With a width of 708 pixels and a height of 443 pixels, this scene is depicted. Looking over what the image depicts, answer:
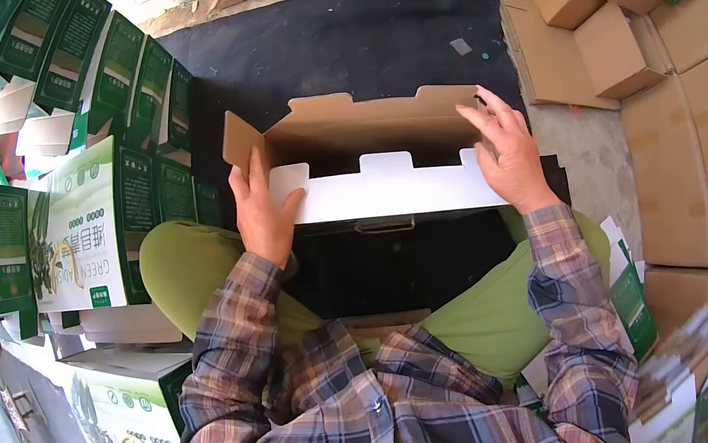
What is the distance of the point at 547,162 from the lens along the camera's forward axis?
77.5 centimetres

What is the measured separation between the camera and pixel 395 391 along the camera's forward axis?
281mm

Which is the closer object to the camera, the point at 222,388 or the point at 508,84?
the point at 222,388

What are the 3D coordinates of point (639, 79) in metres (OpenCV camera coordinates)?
(0.840, -0.428, 0.552)

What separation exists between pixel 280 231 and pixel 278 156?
0.13 meters

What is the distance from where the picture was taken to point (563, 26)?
692mm

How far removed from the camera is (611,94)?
68.8 cm

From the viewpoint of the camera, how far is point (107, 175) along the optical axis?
37.3cm

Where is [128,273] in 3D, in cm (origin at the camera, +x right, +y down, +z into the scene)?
(-34.8, 7.9, 38.0)

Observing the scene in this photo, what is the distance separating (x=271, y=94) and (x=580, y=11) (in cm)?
100.7

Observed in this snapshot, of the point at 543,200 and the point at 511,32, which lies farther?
the point at 511,32

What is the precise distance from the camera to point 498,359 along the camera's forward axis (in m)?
0.37

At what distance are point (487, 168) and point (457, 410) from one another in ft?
0.87

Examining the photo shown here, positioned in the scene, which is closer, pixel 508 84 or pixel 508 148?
pixel 508 148

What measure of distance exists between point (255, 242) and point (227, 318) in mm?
99

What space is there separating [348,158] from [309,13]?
26.44 inches

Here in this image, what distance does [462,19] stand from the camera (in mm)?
771

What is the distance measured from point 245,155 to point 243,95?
1.867ft

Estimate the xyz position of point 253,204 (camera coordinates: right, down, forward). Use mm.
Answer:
(-122, -21, 361)

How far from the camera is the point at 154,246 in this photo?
35.9 cm

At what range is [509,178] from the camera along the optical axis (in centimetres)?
31.5
